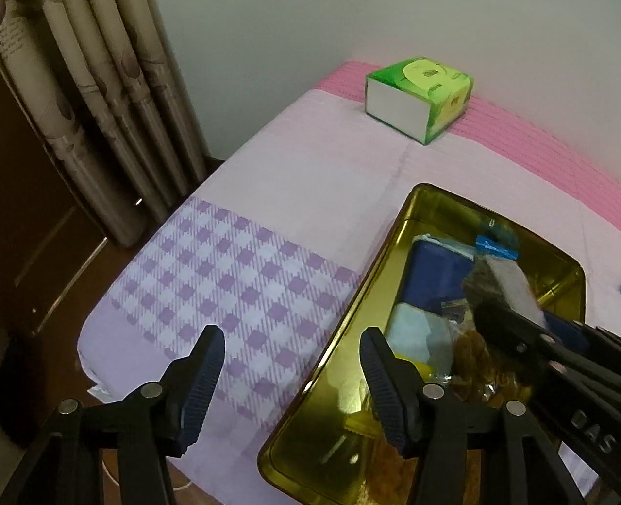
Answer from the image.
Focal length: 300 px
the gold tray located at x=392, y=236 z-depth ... 0.200 m
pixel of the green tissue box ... x=421, y=98
